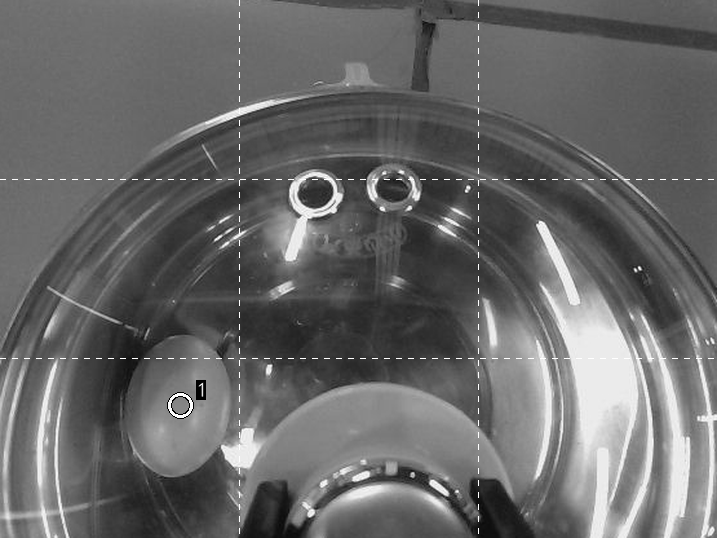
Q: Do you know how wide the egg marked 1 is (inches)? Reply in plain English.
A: The egg marked 1 is approximately 1.7 inches in width.
